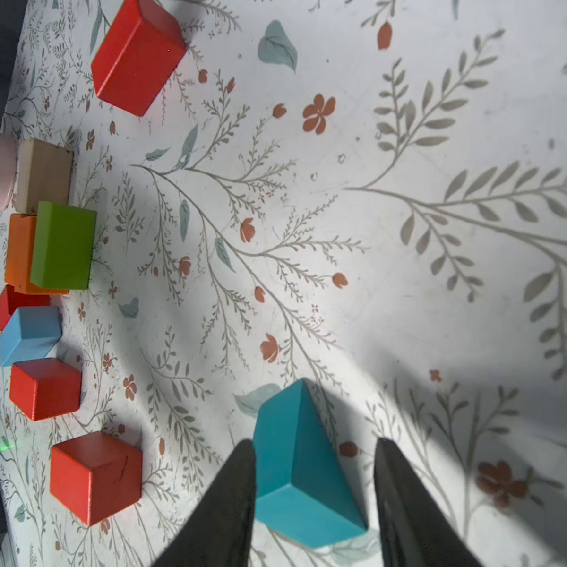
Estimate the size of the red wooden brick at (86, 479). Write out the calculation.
Real size ≈ 6.5 cm
Endpoints: (50, 492), (141, 461)
Size in the image = √((141 − 50)² + (492 − 461)²) = 96 px
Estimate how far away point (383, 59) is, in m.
0.123
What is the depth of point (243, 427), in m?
0.155
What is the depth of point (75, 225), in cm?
24.4
